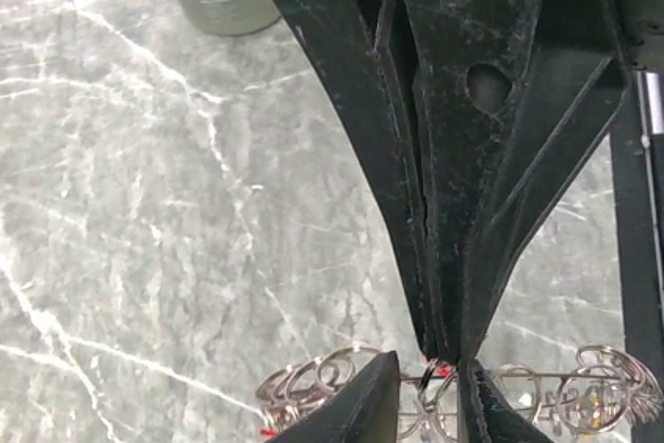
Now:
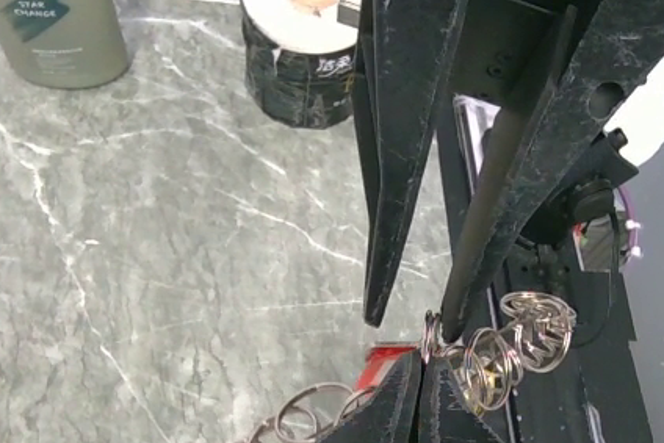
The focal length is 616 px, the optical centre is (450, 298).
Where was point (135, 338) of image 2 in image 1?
[295, 281]
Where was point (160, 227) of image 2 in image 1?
[317, 170]
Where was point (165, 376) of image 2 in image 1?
[320, 318]
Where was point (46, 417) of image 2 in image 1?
[222, 351]
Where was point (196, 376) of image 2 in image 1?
[348, 319]
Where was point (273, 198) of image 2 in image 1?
hidden
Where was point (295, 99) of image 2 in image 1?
hidden
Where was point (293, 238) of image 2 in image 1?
hidden
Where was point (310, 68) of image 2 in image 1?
out of view
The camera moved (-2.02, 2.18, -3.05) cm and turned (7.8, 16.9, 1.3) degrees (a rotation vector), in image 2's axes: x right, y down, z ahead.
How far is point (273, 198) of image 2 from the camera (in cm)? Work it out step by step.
Match in image 1: hidden, so can't triangulate
Depth by eye ≈ 50.6 cm
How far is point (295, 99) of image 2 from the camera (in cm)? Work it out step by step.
Match in image 1: hidden, so can't triangulate
Depth by eye ≈ 50.3 cm
